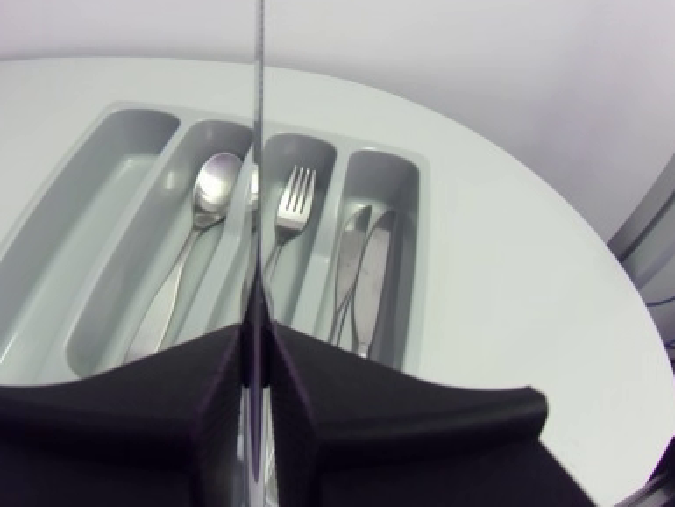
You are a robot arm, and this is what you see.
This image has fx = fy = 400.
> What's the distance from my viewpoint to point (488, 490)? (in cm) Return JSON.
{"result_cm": 4.0}
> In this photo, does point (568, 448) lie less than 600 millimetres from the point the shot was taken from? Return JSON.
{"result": true}
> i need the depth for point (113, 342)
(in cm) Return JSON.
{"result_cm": 23.3}
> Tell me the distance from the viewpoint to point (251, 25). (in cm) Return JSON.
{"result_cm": 44.7}
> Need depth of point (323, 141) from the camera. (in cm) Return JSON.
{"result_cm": 30.3}
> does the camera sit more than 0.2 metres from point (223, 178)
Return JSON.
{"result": true}
